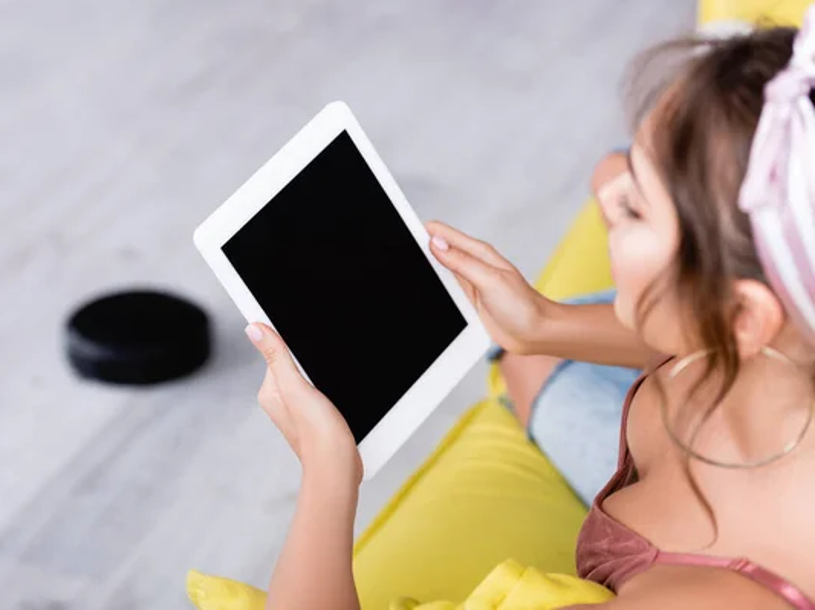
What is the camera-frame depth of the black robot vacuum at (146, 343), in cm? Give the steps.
Edge pixels: (64, 337), (211, 337)
Real size parallel to the image plane ≈ 17.1 cm
Size in the image = 211 - 64 = 147 px
Focal length ≈ 2090 px
Distance from the camera = focal length × real size / size in the image = 2090 × 17.1 / 147 = 243.1 cm
